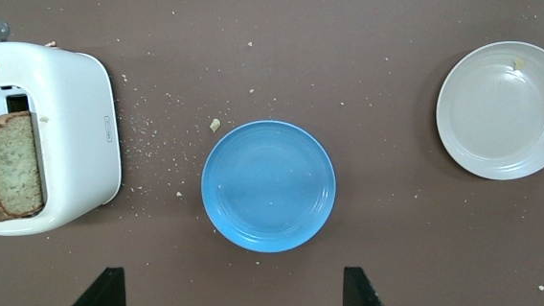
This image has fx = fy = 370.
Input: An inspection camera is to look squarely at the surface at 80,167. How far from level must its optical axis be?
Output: 4°.
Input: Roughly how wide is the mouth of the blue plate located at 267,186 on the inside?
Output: 18.4 cm.
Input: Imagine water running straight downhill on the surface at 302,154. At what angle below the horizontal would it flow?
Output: 15°.
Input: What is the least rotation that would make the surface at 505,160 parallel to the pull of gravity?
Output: 86°.
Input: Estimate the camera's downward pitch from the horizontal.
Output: 82°.
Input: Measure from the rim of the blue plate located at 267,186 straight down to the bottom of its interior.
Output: 1.6 cm.
